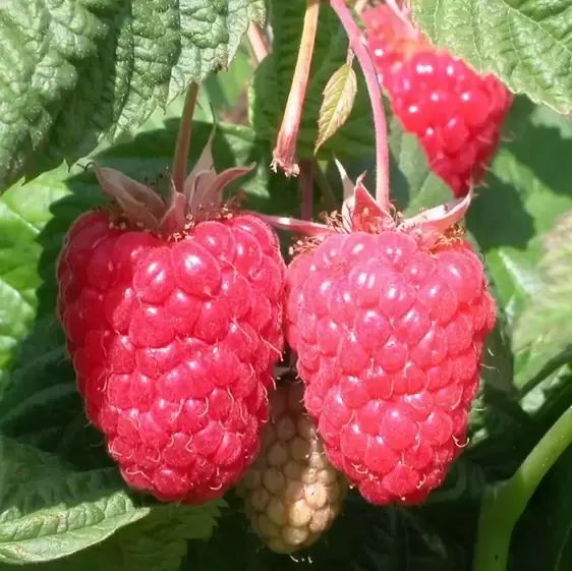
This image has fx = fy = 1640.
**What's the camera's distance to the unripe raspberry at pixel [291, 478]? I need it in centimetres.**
19.5 cm.

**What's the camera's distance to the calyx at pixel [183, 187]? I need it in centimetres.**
18.6 cm.

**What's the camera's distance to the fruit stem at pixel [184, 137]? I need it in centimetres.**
18.5 cm.

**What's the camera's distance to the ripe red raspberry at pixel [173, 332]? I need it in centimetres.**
17.7 cm.

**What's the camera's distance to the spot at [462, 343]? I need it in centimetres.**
17.8 cm.

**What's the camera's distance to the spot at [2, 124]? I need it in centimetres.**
15.8 cm.

